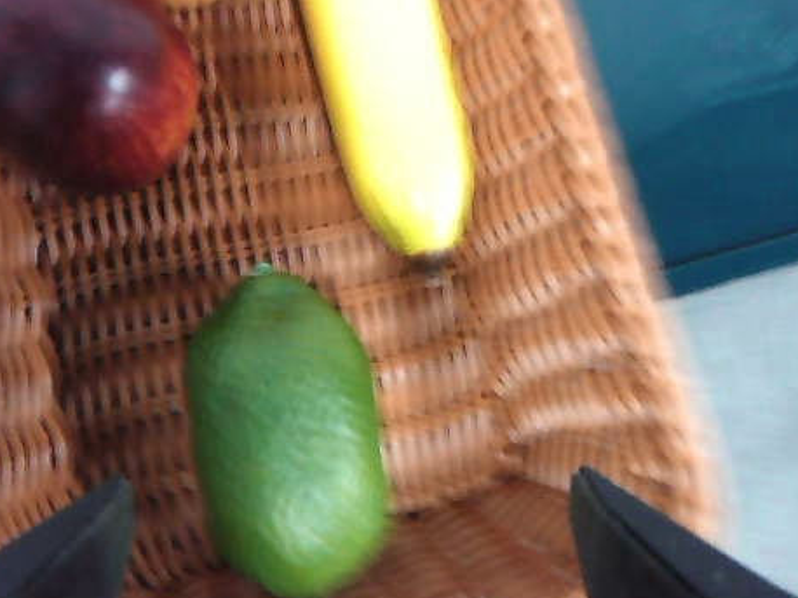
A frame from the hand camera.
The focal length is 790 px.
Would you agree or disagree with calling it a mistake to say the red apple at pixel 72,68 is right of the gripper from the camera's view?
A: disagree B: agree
B
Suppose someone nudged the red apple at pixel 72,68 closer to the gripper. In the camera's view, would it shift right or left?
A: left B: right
B
